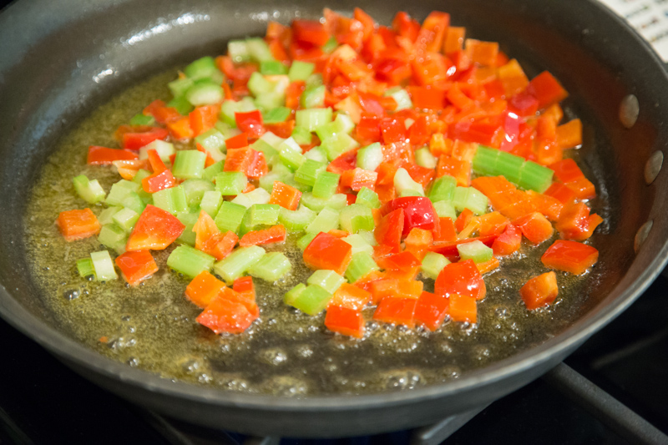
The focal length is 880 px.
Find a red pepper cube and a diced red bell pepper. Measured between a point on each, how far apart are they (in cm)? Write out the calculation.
Red pepper cube: pixel (569, 256), depth ≈ 29.4 cm
Diced red bell pepper: pixel (154, 230), depth ≈ 29.8 cm
Difference in the image plane ≈ 13.9 cm
Depth difference = 29.8 − 29.4 = 0.4 cm
Distance = √(difference in the image plane² + depth difference²) = √(13.9² + 0.4²) = 13.9 cm
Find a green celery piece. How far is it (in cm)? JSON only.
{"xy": [238, 262], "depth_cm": 29.1}
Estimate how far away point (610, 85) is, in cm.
34.1
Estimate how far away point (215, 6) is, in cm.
39.3
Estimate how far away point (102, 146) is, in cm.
33.7
